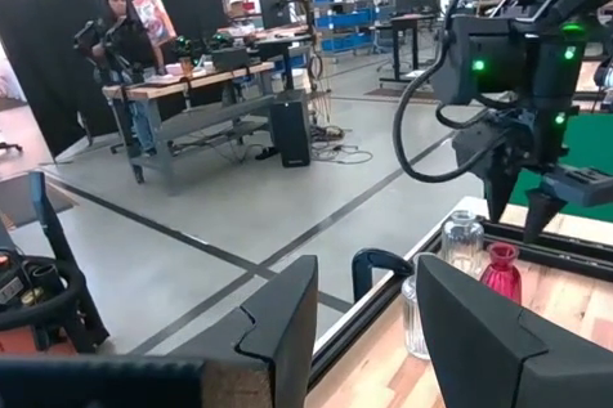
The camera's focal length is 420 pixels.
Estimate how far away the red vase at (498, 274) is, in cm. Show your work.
Actual span ≈ 4.3 cm
Endpoints: (483, 274), (519, 274)
Span in pixels = 519 - 483 = 36 px
Distance from the camera = focal length * actual span / span in pixels = 420 * 4.3 / 36 = 50.2 cm
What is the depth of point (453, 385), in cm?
8.2
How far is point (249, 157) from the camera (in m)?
4.071
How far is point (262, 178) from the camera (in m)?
3.572
